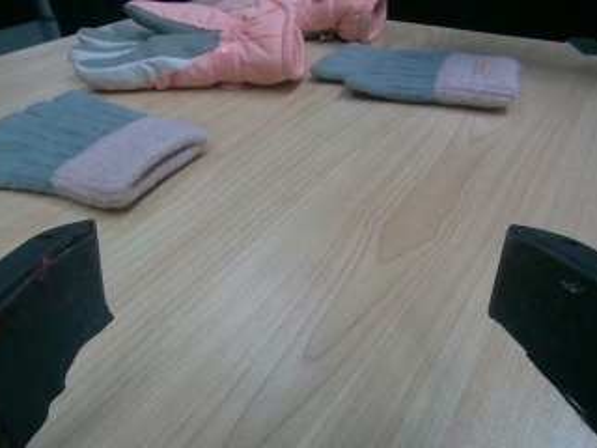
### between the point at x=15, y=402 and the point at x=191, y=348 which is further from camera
The point at x=191, y=348.

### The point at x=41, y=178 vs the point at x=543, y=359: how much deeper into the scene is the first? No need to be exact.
13 cm.

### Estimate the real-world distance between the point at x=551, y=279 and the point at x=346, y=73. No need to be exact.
28 cm.

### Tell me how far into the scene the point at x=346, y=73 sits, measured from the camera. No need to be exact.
33 cm.

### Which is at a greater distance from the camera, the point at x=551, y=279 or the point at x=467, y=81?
The point at x=467, y=81.

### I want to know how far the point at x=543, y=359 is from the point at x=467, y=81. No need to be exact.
26 cm.

